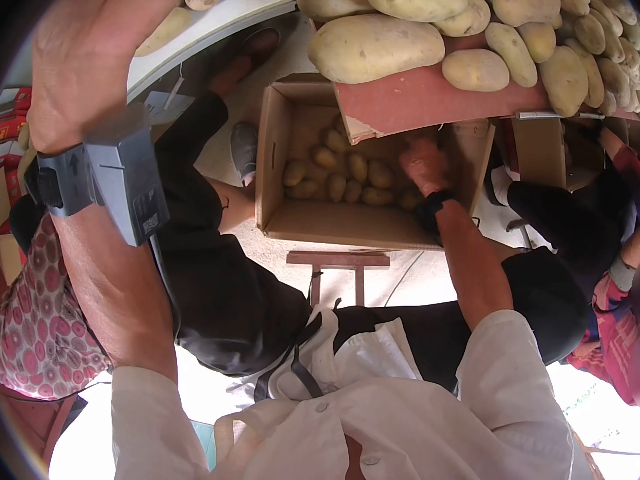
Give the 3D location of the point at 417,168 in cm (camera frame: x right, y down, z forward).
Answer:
(18.1, -13.7, 42.2)

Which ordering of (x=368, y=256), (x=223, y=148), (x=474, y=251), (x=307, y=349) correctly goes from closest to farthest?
(x=474, y=251) < (x=307, y=349) < (x=223, y=148) < (x=368, y=256)

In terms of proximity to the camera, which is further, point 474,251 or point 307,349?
point 307,349

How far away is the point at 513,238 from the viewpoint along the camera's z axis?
2.221 ft

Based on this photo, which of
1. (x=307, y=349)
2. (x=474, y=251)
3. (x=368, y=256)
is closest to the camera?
(x=474, y=251)

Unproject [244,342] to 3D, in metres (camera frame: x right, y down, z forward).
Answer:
(-0.102, 0.134, 0.294)

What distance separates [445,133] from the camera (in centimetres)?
50.6

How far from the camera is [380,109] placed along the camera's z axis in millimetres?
204

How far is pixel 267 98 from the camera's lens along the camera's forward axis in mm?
346

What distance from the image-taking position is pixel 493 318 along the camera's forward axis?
0.23 meters

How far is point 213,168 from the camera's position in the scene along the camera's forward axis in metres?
0.64

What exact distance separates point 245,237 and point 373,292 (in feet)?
1.49

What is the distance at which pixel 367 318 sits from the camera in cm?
40.4

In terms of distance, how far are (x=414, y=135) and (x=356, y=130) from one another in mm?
301

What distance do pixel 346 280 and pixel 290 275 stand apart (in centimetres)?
17.9

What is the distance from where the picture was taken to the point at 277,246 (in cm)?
73.2

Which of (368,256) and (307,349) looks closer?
(307,349)

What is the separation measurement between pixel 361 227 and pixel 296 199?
0.644 feet

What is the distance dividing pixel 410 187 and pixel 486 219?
1.146 feet

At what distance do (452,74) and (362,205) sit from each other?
47.0cm

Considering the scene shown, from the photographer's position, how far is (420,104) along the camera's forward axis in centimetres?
19.9

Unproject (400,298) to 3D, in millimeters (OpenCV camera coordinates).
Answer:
(251, 185, 727)
